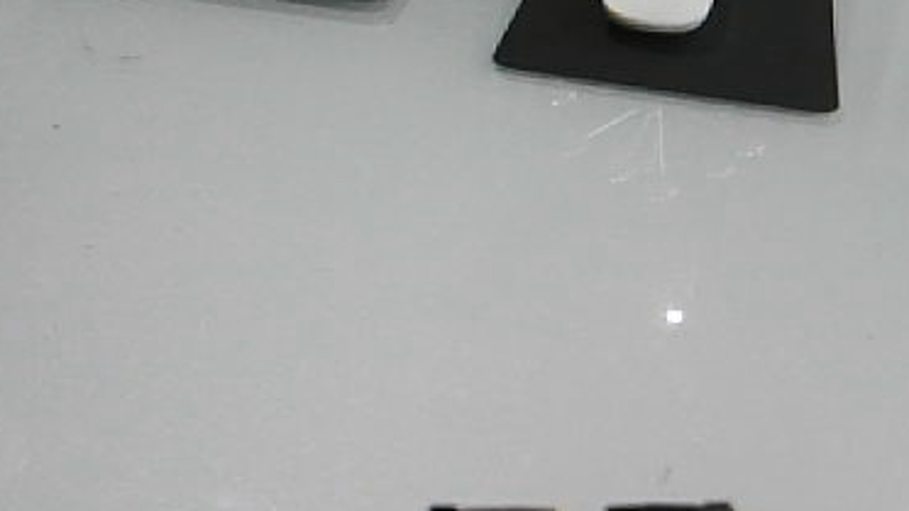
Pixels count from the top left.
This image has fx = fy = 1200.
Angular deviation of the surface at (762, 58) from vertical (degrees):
89
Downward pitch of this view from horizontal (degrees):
34
